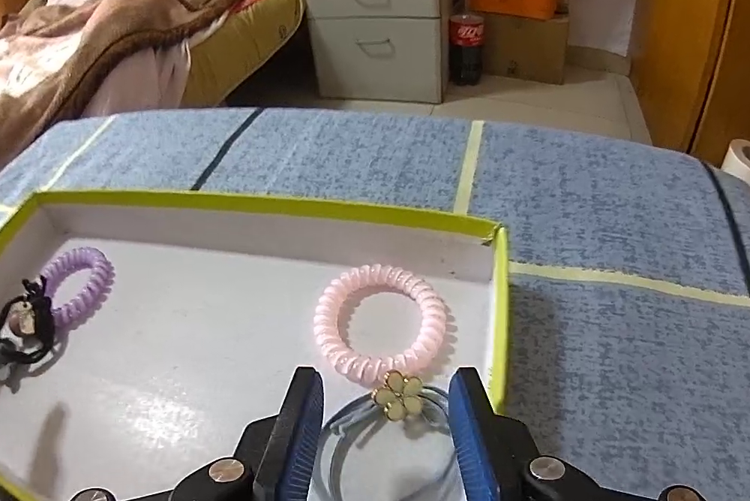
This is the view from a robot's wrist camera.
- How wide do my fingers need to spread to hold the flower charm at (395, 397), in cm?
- 1.6 cm
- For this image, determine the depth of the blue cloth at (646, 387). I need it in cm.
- 15.2 cm
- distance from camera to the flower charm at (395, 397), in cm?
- 14.7 cm
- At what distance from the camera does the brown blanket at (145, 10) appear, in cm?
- 72.3 cm
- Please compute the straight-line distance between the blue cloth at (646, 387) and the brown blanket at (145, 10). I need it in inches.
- 38.4 in
